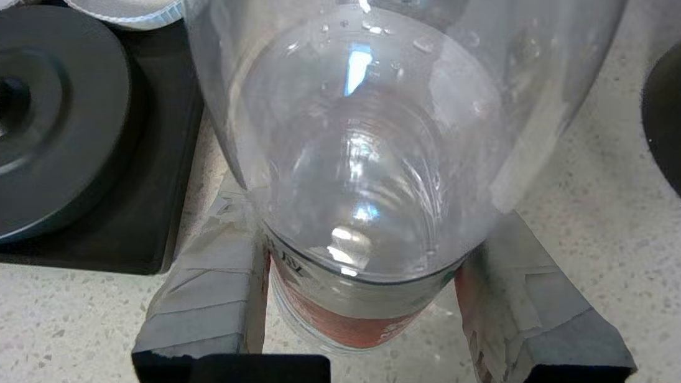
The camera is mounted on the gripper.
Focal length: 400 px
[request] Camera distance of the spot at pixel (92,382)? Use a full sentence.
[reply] The estimated depth of the spot at pixel (92,382) from the camera is 16.6 cm.
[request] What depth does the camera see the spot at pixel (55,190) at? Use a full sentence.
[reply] The distance between the lens and the spot at pixel (55,190) is 17.1 cm.
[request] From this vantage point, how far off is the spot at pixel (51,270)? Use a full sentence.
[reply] The camera sees the spot at pixel (51,270) at a depth of 17.7 cm.
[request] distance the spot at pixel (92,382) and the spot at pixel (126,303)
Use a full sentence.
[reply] Taking depth into account, the spot at pixel (92,382) and the spot at pixel (126,303) are 3.5 cm apart.
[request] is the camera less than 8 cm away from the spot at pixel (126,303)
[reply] no
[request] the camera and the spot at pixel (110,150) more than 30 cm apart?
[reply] no
